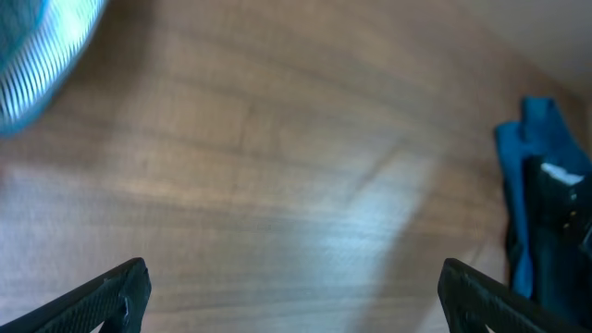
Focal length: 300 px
> What's the hand-relative offset to the light striped cloth near (38,55)?
About 5.1 inches to the left, 2.2 inches up and 3.4 inches forward.
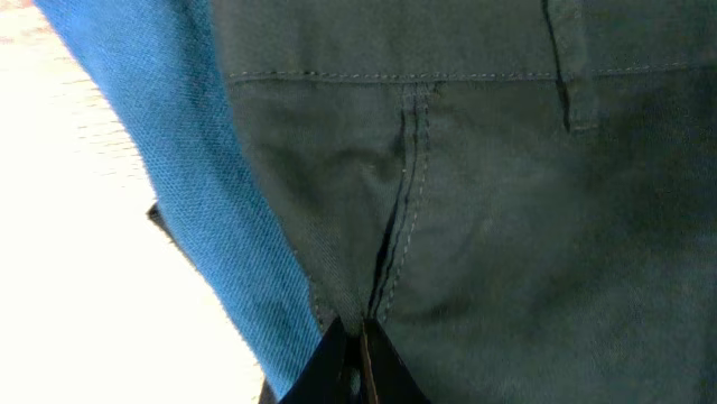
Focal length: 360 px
> What's the hand-relative offset to the blue cloth near (168,135)?
About 2.0 inches to the left, 1.8 inches up and 0.9 inches forward.
